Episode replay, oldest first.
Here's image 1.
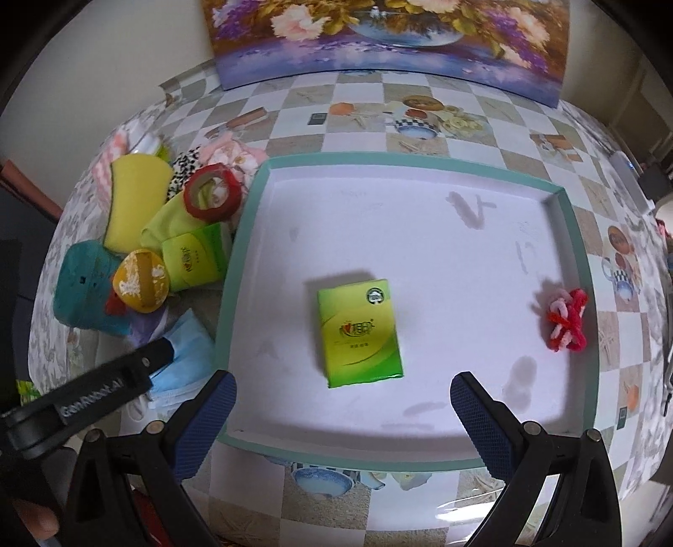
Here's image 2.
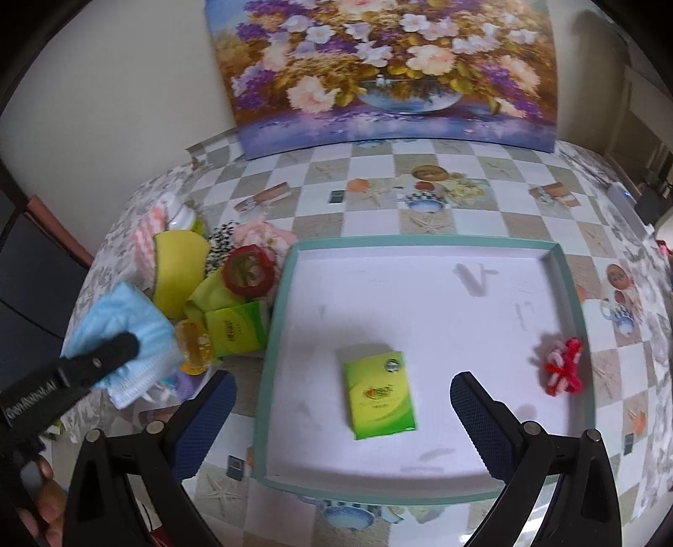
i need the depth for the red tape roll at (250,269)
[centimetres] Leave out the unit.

26

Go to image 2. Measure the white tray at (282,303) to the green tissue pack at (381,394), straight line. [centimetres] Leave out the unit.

12

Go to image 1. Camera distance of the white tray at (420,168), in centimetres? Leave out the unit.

20

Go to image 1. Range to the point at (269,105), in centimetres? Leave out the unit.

27

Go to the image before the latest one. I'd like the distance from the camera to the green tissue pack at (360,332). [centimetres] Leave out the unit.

15

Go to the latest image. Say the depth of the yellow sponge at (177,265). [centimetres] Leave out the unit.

23

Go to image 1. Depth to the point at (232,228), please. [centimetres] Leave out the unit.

21

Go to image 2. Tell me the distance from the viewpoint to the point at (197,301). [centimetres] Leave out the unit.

24

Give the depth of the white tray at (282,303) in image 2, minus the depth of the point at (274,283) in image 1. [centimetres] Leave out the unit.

4

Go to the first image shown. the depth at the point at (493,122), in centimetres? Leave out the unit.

23

